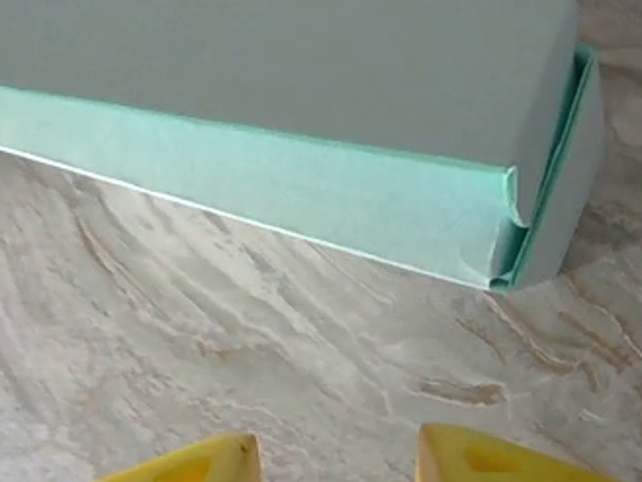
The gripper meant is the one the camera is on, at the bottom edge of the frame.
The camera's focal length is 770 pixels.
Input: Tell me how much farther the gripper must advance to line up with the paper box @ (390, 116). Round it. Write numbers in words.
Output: Four centimetres
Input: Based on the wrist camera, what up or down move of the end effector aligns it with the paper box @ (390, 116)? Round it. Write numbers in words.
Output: Up three centimetres
